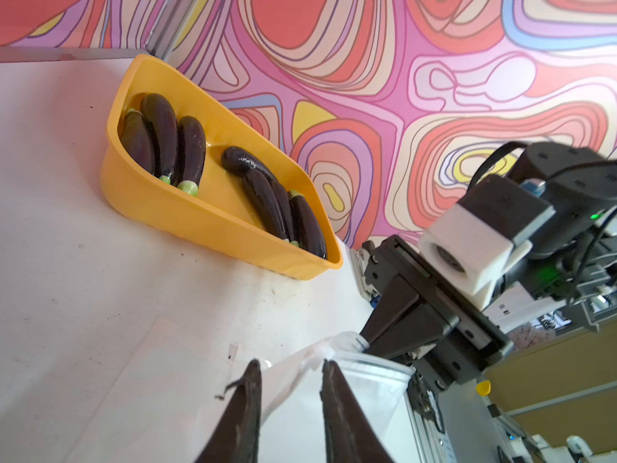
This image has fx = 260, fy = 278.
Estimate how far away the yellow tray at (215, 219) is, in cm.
30.1
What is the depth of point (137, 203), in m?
0.247
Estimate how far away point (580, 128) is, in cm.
57.2
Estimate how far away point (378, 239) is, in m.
0.760
